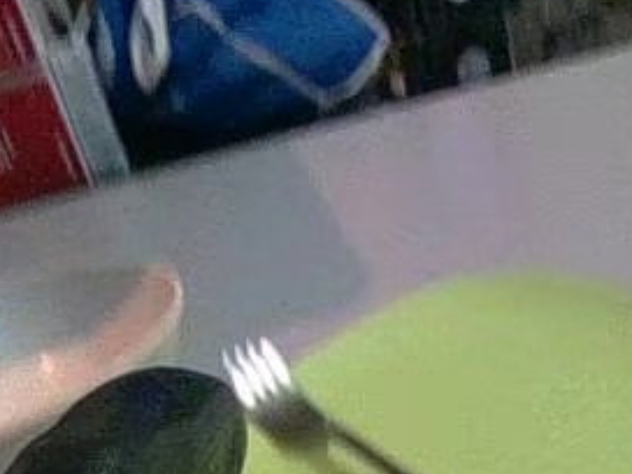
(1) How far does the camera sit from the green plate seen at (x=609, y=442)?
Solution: Around 30 centimetres.
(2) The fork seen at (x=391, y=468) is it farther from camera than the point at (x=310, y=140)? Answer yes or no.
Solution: No.
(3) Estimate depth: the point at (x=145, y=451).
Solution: Around 8 centimetres.
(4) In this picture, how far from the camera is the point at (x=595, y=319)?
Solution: Around 38 centimetres.
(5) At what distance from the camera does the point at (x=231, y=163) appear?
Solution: Around 80 centimetres.
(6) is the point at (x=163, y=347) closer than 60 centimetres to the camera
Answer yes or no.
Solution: Yes.
